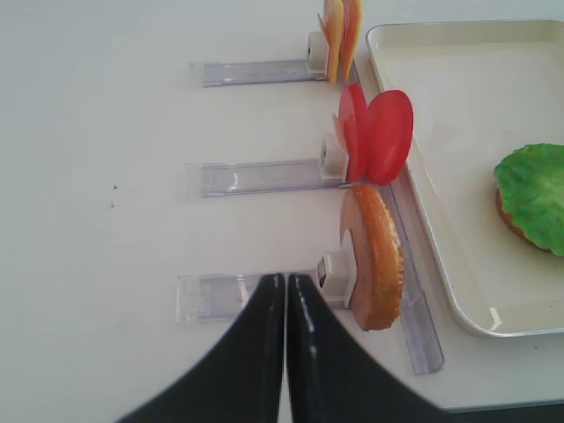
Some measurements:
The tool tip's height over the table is 19.9cm.
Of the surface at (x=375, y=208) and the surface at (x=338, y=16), the surface at (x=375, y=208) is higher.
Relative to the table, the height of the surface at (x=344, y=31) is 5.6cm.
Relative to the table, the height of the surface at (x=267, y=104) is 0.0cm.
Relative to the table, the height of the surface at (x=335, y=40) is 5.1cm.
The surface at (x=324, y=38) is 4.4cm above the table.
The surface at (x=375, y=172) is 3.7cm above the table.
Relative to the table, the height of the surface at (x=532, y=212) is 2.2cm.
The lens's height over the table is 31.4cm.
